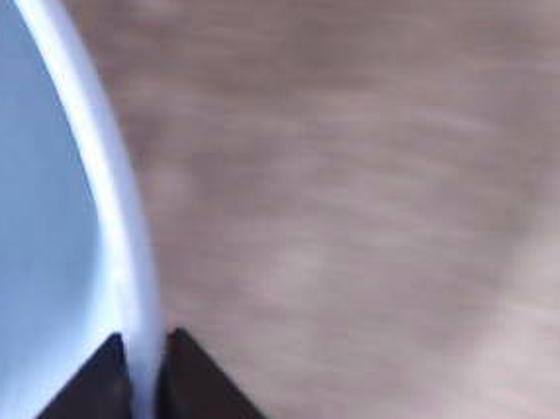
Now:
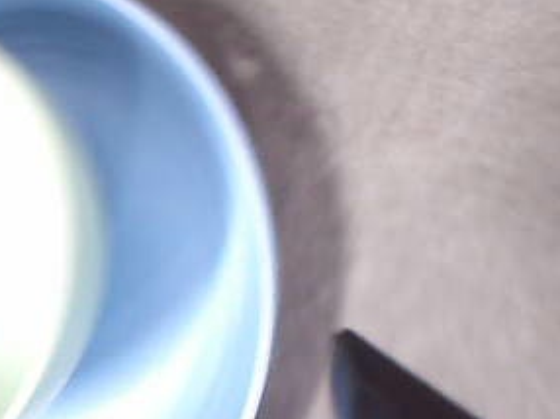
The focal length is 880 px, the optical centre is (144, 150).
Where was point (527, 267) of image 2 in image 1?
[492, 264]
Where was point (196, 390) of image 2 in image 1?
hidden
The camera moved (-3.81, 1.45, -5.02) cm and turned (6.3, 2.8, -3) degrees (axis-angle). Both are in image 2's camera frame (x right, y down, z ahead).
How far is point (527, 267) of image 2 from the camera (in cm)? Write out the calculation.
Match in image 1: (492, 264)
Lens distortion: small
Without the rotation = (492, 264) rotated by (-6.3, -2.8, 3) degrees = (441, 378)
Disparity in y = 378 - 267 = 111 px
Pixels from centre = 378 - 150 = 228 px
Depth = (focal length * move down - pixels from centre * move ahead) / disparity = (880 * 1.45 - 228 * (-5.02)) / 111 = (1276 - (-1144.56)) / 111 = 2420.56 / 111 = 21.8 cm
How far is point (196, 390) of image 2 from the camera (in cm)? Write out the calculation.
Match in image 1: hidden, so can't triangulate
Estimated depth ~ 24.8 cm
